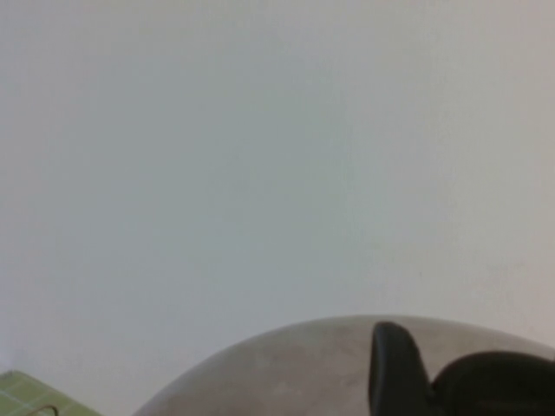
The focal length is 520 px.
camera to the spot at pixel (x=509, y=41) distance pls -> Roughly 327 millimeters from the viewpoint.
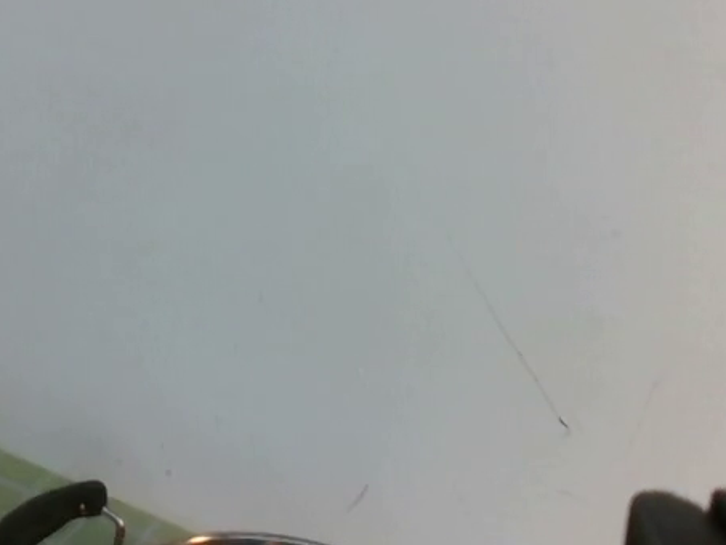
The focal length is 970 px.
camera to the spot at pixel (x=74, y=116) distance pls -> Roughly 604 millimeters from the viewpoint.
